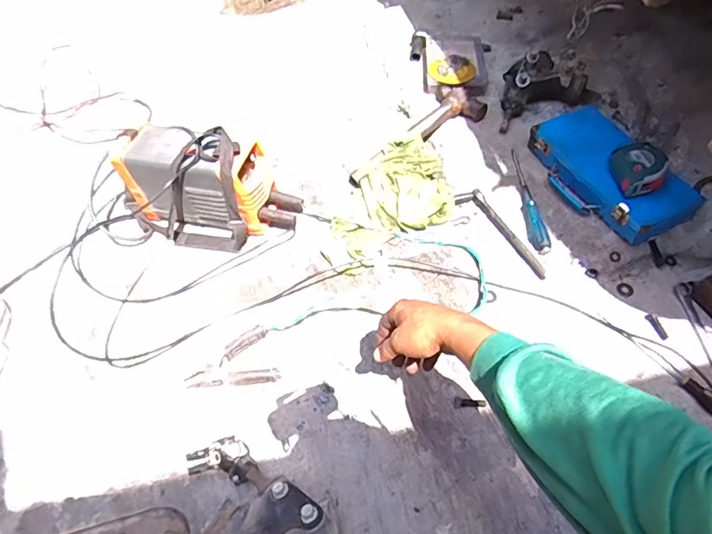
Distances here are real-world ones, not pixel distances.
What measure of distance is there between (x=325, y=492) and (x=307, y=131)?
2.670 feet

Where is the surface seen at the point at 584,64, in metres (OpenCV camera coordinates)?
(0.610, -0.540, 1.236)

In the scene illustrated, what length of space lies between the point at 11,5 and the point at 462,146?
1.657 m

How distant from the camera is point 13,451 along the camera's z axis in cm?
75.3

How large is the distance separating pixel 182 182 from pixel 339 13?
36.56 inches

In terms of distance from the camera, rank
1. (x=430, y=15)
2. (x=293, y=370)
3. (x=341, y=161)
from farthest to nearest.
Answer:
(x=430, y=15)
(x=341, y=161)
(x=293, y=370)

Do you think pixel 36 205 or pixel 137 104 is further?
pixel 137 104

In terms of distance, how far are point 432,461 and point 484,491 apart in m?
0.079

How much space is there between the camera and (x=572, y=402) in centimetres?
34.8

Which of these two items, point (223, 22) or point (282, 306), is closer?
point (282, 306)

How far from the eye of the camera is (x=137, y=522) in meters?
0.451

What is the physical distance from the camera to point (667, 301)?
77.6 centimetres

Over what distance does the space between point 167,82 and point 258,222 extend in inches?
25.96

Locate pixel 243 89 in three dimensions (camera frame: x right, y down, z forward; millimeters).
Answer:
(-294, -469, 1300)

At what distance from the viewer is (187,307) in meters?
0.873

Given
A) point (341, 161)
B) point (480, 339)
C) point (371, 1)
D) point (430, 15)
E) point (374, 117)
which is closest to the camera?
point (480, 339)

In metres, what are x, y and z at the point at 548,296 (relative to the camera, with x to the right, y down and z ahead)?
(0.327, 0.050, 0.793)

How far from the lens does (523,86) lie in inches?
40.43

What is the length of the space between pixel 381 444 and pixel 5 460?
0.546 m

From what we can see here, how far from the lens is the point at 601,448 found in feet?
1.032

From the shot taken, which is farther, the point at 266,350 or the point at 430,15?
the point at 430,15

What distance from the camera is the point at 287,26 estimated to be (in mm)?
1480

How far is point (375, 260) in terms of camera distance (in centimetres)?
87.3
